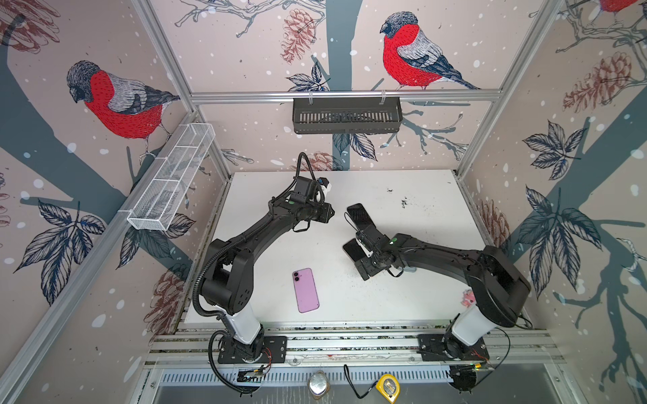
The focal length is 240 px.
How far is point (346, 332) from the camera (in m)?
0.795
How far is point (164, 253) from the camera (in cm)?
83.3
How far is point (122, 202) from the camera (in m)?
0.663
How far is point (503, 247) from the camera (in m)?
0.969
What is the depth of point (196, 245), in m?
1.027
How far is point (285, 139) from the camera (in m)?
1.128
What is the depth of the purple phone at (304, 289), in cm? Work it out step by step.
Endpoints: (300, 267), (309, 311)
Real size ~ 15.2 cm
Size in pixels = sqrt((309 - 300)**2 + (311 - 267)**2) = 45 px
Depth = focal length * real size / size in pixels = 240 * 15.2 / 45 = 81.1 cm
